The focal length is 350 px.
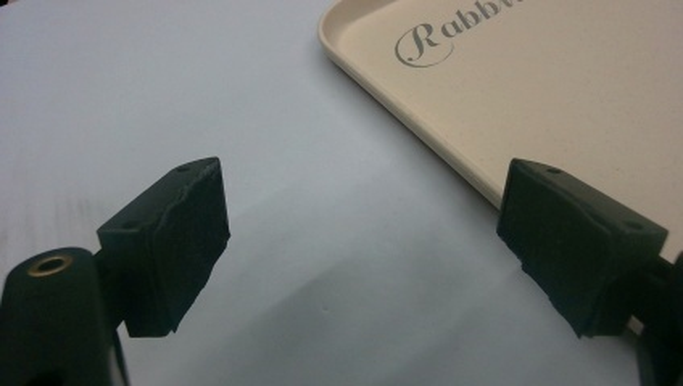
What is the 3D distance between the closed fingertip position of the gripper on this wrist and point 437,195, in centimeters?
3.3

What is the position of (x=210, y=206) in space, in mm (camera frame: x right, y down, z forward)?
(-33, 4, 90)

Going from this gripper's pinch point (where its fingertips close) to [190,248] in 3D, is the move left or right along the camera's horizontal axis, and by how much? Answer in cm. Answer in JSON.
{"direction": "left", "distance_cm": 4.5}

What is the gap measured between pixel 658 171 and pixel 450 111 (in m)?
0.076

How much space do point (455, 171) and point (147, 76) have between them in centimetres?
18.0

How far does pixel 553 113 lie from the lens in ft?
0.469

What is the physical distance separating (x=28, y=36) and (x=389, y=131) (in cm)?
27.6

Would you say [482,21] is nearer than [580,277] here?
No

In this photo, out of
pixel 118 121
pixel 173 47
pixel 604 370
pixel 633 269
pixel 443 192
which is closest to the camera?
pixel 633 269

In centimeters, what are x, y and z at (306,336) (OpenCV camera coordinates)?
(-1.0, 4.6, 11.0)

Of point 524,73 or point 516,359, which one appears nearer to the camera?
point 516,359

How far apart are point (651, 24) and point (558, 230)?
0.160m

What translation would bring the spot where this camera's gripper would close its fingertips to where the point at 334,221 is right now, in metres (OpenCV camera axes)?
(-0.013, 0.004, 0.020)

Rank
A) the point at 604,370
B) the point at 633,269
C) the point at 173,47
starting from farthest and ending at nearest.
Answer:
the point at 173,47 > the point at 604,370 > the point at 633,269

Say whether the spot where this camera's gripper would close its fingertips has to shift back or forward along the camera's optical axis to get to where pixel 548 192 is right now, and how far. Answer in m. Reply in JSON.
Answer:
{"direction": "back", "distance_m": 0.034}

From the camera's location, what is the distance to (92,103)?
0.635 feet

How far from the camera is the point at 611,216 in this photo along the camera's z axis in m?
0.067

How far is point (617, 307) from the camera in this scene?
0.066 meters

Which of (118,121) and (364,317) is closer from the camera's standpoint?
(364,317)

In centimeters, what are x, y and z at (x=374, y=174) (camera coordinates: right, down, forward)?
(1.4, -0.7, 14.2)

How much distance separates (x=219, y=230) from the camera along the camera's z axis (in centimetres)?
9.5

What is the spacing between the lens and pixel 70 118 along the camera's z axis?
0.620 ft

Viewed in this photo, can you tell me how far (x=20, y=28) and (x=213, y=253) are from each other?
297 millimetres

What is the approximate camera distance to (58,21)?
0.842 feet

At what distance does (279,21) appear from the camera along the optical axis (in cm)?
21.6

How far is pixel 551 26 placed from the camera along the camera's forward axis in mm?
174

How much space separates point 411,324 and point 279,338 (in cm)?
4.2
